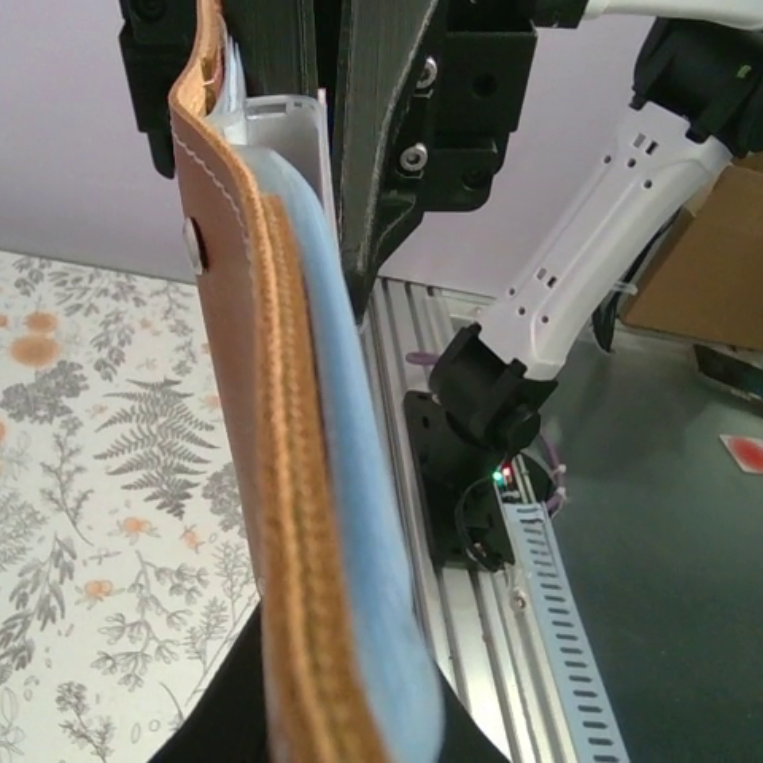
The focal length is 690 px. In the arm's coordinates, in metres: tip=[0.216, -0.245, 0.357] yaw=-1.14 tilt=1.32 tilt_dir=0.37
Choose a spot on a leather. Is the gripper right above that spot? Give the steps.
Leather: at (323, 730)
Going straight down, the gripper lands at: (332, 628)
Gap right in the image ≈ -0.008 m
Gap up in the image ≈ -0.026 m
Image right, in the arm's axes = (cos(yaw), sin(yaw)) = (cos(-1.14), sin(-1.14)) = (0.418, -0.909)
Image up, in the arm's axes = (-sin(yaw), cos(yaw)) = (0.909, 0.418)
Move = gap right × image right + gap up × image up = -0.008 × (0.418, -0.909) + (-0.026) × (0.909, 0.418) = (-0.027, -0.004) m
New position = tip + move = (0.216, -0.245) + (-0.027, -0.004) = (0.189, -0.249) m
Distance to move = √((-0.027)² + (-0.004)²) = 0.027 m
Lined up (within 0.02 m)? 0.027 ≥ 0.02, so no
